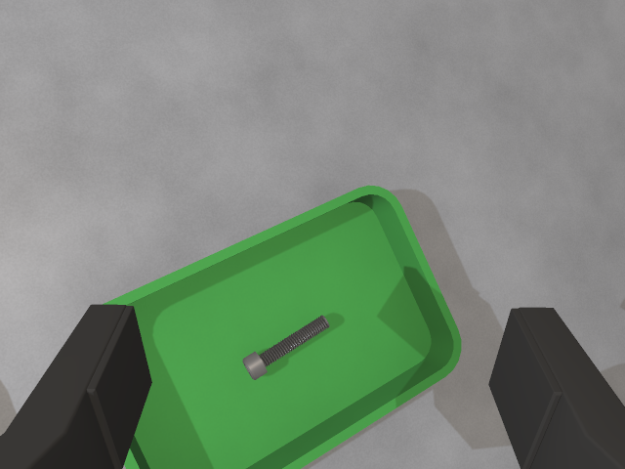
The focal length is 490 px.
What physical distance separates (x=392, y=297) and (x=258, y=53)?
0.119 metres

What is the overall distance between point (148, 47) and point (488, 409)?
21.4 centimetres

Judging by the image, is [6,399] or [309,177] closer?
[6,399]

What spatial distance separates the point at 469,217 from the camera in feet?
0.758

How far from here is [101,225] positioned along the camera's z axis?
185 millimetres

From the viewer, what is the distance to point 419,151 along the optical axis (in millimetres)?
227

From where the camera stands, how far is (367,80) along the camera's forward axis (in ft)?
0.734

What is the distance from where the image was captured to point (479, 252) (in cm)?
23.1

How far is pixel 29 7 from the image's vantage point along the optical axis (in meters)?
0.186

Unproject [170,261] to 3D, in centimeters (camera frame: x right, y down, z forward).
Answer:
(-5.5, 1.0, 19.1)

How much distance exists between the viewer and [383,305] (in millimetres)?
211

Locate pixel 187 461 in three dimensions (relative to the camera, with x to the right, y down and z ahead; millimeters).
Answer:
(-46, 84, 182)

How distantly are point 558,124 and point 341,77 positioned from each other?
118 millimetres

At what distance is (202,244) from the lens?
0.195 metres

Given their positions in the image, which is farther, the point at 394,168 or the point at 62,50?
the point at 394,168

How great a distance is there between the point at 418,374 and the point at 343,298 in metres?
0.043

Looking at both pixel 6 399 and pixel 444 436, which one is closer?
pixel 6 399
